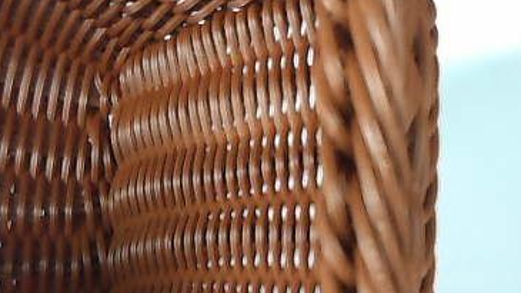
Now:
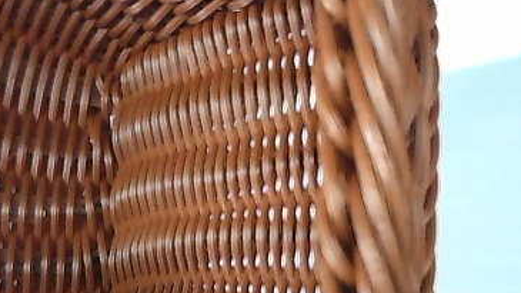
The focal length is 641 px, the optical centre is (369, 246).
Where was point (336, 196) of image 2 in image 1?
moved
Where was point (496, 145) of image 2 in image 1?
out of view
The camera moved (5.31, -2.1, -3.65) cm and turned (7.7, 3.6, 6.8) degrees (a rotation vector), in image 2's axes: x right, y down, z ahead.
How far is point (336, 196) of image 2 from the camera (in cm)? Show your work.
In image 1: it moved, so can't triangulate
Depth ≈ 10.3 cm
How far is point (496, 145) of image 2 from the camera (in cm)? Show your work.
In image 1: out of view, so can't triangulate
Depth ≈ 37.4 cm
